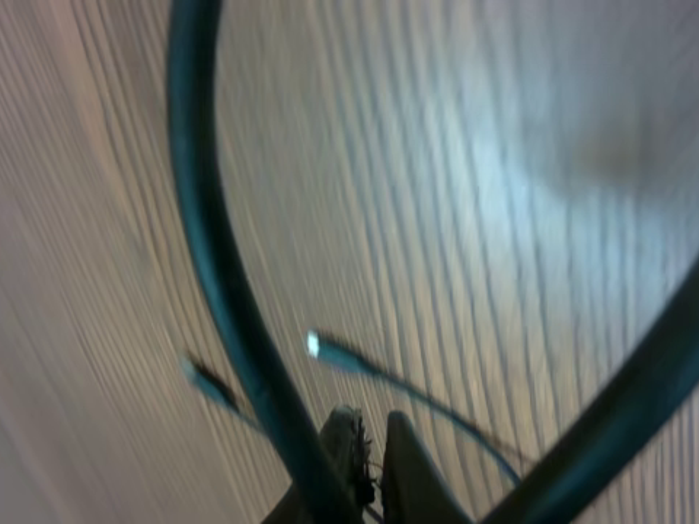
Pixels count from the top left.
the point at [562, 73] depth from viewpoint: 14.9 centimetres
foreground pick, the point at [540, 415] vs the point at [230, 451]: The point at [540, 415]
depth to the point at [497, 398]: 21.3 centimetres
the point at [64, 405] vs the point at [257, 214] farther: The point at [64, 405]
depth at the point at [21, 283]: 39.3 centimetres
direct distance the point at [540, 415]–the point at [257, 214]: 16.4 centimetres
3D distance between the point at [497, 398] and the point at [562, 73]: 14.0 centimetres
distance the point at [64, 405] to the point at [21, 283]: 13.0 centimetres
